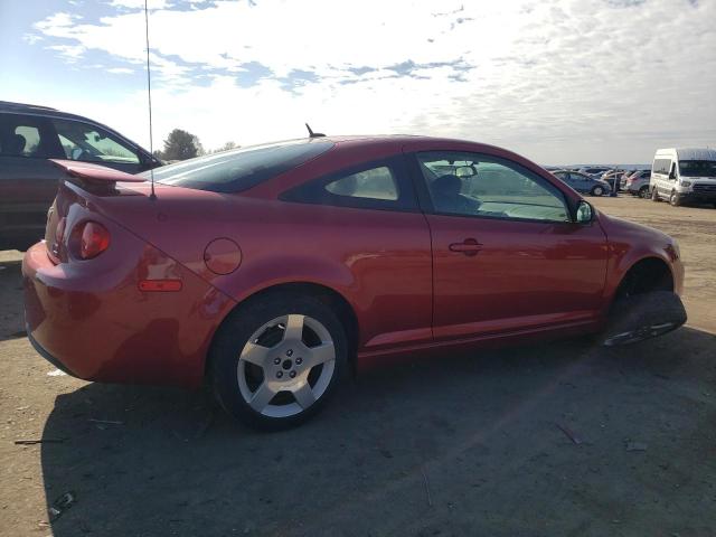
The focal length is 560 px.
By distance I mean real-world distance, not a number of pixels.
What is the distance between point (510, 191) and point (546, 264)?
555 millimetres

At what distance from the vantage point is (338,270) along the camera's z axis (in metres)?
2.92

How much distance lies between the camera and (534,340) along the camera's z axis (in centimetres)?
376

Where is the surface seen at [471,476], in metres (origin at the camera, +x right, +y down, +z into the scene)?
(0.52, 0.95, 2.57)

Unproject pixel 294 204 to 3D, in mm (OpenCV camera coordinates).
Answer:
(-329, -335, 2912)

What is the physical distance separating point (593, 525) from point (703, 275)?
634 centimetres

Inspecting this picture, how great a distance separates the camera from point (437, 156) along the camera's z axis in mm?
3465

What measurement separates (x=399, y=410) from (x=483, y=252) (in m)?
1.06

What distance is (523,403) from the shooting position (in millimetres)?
3350

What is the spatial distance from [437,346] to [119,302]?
1799mm

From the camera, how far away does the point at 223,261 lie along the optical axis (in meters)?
2.65

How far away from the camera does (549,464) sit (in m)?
2.68

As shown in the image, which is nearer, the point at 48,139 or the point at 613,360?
the point at 613,360

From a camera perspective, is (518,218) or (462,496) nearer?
(462,496)

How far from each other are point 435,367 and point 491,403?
62cm

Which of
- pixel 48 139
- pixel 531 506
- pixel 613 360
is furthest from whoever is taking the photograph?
pixel 48 139

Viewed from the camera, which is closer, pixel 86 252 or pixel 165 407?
pixel 86 252

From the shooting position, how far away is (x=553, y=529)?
7.26 feet

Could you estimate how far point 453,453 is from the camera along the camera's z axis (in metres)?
2.77

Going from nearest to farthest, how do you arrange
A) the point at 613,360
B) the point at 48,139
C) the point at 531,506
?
the point at 531,506, the point at 613,360, the point at 48,139

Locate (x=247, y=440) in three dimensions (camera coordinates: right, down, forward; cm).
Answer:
(-56, 87, 284)

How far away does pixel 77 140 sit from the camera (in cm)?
656

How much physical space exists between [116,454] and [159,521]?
609mm
